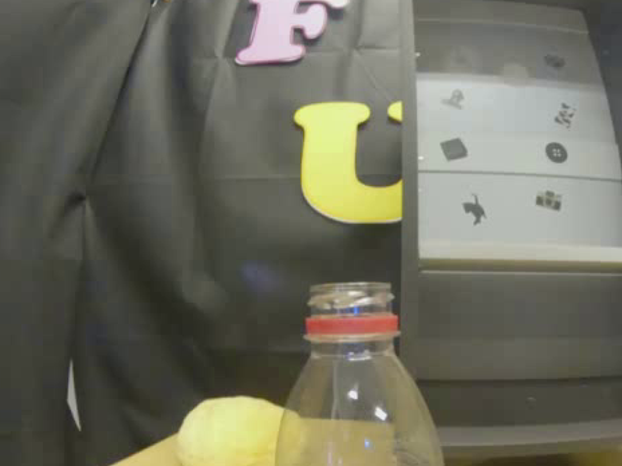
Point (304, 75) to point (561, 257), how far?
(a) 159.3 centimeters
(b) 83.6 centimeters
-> (b)
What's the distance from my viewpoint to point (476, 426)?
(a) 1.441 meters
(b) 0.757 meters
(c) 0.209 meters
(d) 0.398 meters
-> (d)
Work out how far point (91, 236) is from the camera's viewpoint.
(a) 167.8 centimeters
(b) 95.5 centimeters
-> (b)
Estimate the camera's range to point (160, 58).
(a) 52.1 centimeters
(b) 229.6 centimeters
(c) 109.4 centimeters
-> (c)
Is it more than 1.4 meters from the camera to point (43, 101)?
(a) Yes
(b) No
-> (b)
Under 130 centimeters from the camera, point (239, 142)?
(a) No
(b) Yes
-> (b)
